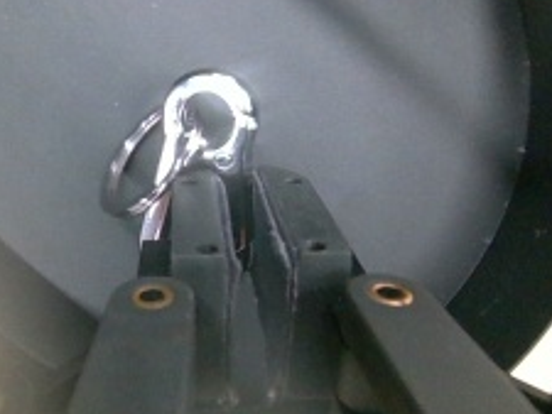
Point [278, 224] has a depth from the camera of 8.6 centimetres.
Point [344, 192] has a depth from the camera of 13.2 centimetres.
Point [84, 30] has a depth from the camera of 11.5 centimetres.
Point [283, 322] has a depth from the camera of 8.2 centimetres.
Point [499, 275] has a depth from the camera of 13.1 centimetres.
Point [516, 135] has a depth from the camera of 13.7 centimetres.
